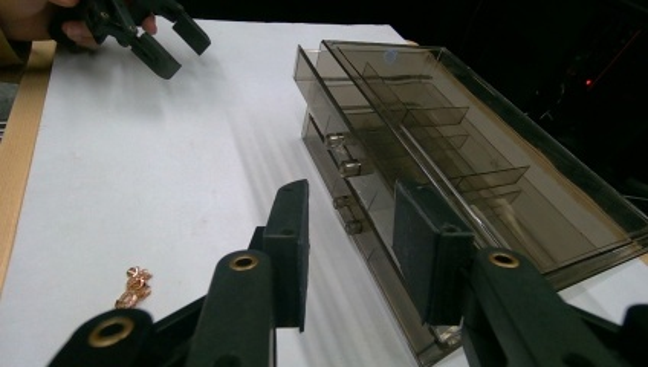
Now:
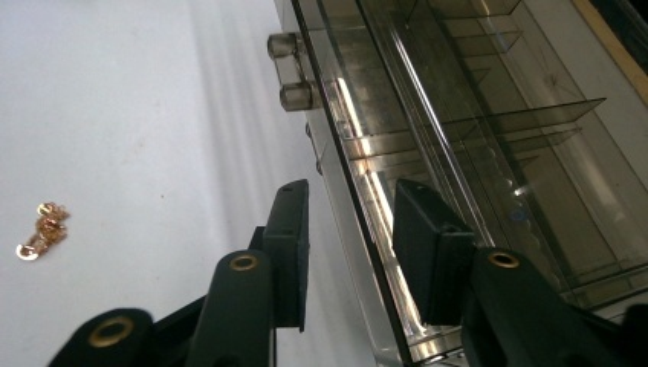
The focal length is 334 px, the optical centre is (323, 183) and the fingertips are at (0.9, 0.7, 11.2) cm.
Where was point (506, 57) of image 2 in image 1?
[461, 151]
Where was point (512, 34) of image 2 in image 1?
[463, 136]
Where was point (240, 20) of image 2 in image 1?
[268, 134]
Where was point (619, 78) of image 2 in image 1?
[532, 162]
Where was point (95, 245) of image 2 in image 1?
[175, 299]
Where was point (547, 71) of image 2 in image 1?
[490, 157]
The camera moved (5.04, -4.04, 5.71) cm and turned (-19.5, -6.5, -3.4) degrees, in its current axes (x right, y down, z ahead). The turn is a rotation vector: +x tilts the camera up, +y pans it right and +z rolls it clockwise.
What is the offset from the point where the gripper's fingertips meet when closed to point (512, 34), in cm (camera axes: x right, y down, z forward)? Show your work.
Same point in image 1: (463, 136)
Lens distortion: small, but the point shifts too little to triangulate reliably
Depth ≈ 21.0 cm
Right of the camera ≈ 12.1 cm
Down from the camera ≈ -9.5 cm
From the fingertips = (right, down, depth) - fingertips = (12.1, -9.5, 21.0) - (0.9, 0.7, 11.2) = (11.2, -10.2, 9.8) cm
Between the fingers? no
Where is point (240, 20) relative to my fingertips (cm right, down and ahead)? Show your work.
Same point in image 1: (268, 134)
Lens distortion: small
With the camera's turn undone = (268, 134) rotated by (19.5, 6.5, 3.4) degrees = (309, 5)
Parallax in x = 309 - 240 = 69 px
Pixels from centre = 309 - 323 = -14 px
Depth = (focal length · move right - pixels from centre · move ahead) / parallax = (334 · 5.04 - (-14) · 5.71) / 69 = (1683.36 - (-79.94)) / 69 = 1763.3 / 69 = 25.6 cm
Right of the camera = (x - centre x) · depth / focal length = (240 - 323) · 25.6 / 334 = -6.4 cm
Down from the camera = (y - centre y) · depth / focal length = (20 - 183) · 25.6 / 334 = -12.5 cm
From the fingertips = (right, down, depth) - fingertips = (-6.4, -12.5, 25.6) - (0.9, 0.7, 11.2) = (-7.3, -13.2, 14.4) cm
Between the fingers? no
